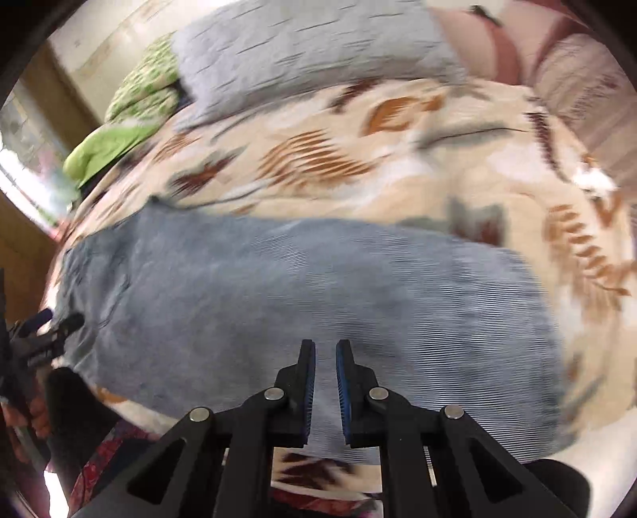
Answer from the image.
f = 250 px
Tell which is farther away: the spot at pixel [327, 267] or the spot at pixel [229, 208].
spot at pixel [229, 208]
what is distance of the spot at pixel [374, 77] to the camera
In centimetres, please.
35.3
Depth reading at the spot at pixel [445, 315], in centimetres?
13.9
Which lies at the greater depth: the spot at pixel [214, 341] or the spot at pixel [299, 109]?
spot at pixel [299, 109]
From the camera, how far is the spot at pixel [280, 241], in centimetres?
18.7
